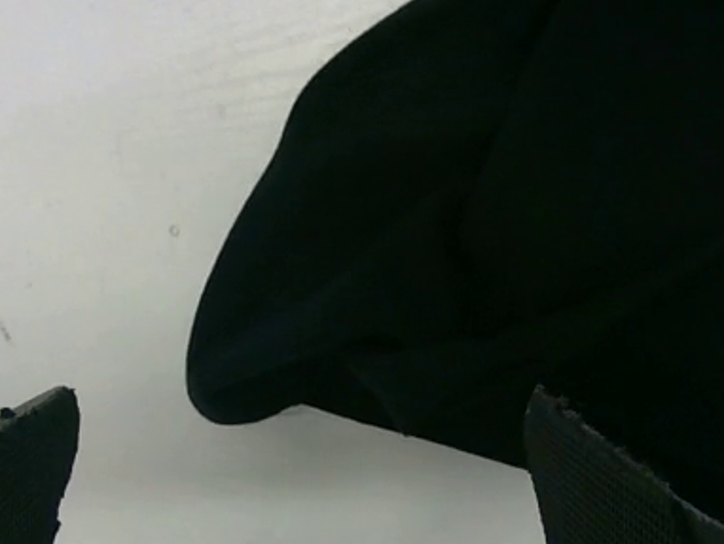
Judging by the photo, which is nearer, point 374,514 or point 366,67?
point 366,67

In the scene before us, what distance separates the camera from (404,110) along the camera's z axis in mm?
214

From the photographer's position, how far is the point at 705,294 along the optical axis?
197 mm

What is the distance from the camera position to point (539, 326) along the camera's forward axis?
0.20m

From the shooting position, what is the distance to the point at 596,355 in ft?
0.68

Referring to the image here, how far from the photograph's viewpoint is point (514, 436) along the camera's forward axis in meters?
0.23

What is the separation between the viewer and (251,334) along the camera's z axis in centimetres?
23.0

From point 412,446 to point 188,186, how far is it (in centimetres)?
12.4

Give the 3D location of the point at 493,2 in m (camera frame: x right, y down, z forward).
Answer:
(0.035, -0.072, 0.205)

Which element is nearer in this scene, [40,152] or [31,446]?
[31,446]

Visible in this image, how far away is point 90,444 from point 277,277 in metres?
0.13

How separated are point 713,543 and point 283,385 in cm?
17.2

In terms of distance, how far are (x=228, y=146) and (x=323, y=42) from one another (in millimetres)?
49

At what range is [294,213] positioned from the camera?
0.22m

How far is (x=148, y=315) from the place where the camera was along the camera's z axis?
28.3 cm

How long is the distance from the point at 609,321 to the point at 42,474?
0.14 meters

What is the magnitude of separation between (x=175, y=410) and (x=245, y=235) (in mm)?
92

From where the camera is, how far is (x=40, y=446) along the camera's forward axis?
0.13 metres

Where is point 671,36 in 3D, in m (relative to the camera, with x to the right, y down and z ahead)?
(0.077, -0.058, 0.190)

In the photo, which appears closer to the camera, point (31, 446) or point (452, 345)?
point (31, 446)

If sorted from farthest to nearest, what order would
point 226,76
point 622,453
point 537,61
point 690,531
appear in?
1. point 226,76
2. point 537,61
3. point 622,453
4. point 690,531

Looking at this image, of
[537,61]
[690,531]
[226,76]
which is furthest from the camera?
[226,76]

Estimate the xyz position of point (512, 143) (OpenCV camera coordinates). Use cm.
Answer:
(4.0, -3.4, 20.2)
